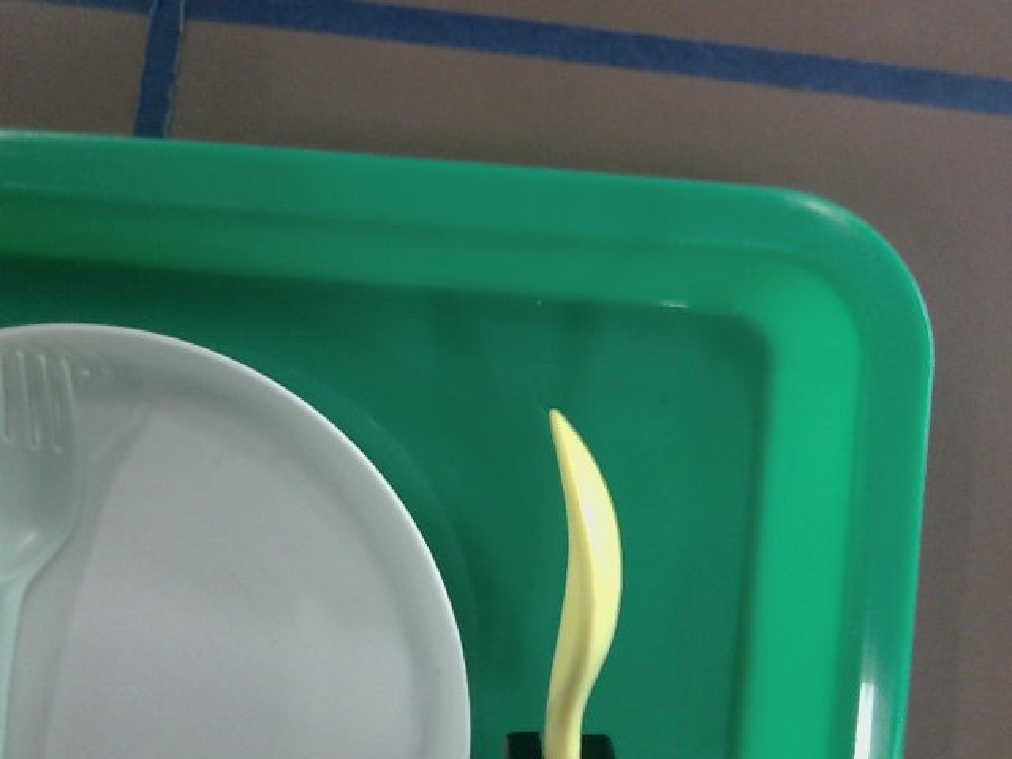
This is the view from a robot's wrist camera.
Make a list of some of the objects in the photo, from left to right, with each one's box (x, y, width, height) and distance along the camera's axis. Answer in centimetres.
1. green tray: [0, 133, 931, 626]; 18.9 cm
2. white plate: [0, 326, 470, 433]; 18.5 cm
3. white plastic fork: [0, 343, 81, 416]; 18.3 cm

